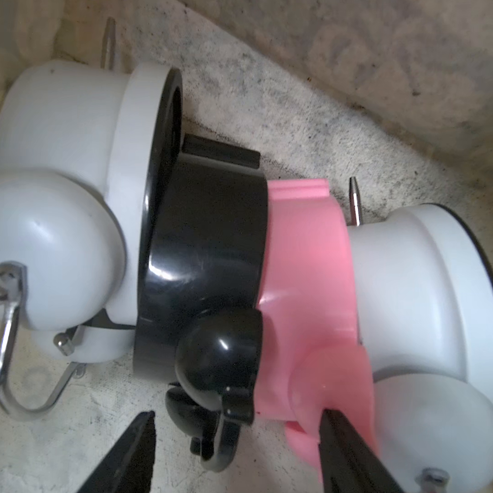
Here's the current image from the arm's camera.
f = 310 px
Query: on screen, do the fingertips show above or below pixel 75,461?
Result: Above
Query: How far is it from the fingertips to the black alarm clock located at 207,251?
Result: Around 51mm
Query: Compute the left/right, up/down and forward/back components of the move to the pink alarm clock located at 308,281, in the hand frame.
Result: Right 23mm, up 28mm, forward 31mm
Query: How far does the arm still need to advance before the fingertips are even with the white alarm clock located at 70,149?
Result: Around 41mm
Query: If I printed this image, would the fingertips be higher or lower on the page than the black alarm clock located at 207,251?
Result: Lower
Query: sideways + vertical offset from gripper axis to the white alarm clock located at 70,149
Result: Left 57mm, up 69mm
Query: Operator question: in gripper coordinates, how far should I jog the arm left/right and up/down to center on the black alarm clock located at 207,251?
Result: Left 12mm, up 39mm
